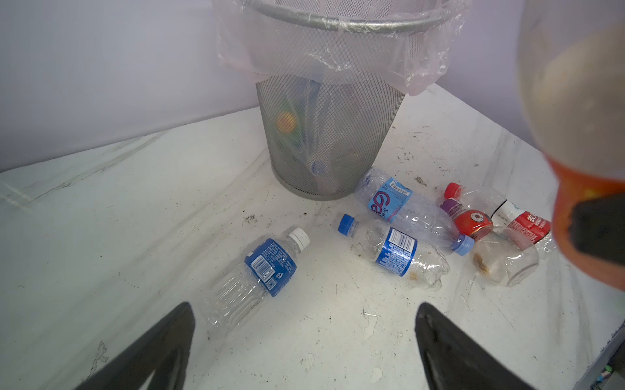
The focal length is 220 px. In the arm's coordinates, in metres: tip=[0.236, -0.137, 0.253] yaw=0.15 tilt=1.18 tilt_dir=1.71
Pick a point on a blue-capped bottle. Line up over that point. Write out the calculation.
Blue-capped bottle: at (413, 214)
Where the gripper would land: (298, 370)
Error right in the picture: about 0.184 m
Error up in the picture: about 0.184 m
Picture right, in the arm's axes = (cos(yaw), sin(yaw)) = (cos(0.15), sin(0.15)) = (0.989, 0.149)
Picture up, in the arm's axes = (-sin(yaw), cos(yaw)) = (-0.149, 0.989)
Move = error right * picture right + error up * picture up = 0.184 * (0.989, 0.149) + 0.184 * (-0.149, 0.989) = (0.155, 0.209) m
Target = tip + move = (0.236, -0.137) + (0.155, 0.209) = (0.391, 0.072) m
Distance to move = sqrt(0.155^2 + 0.209^2) = 0.260 m
Lined up already (within 0.02 m)? 0.260 >= 0.02, so no
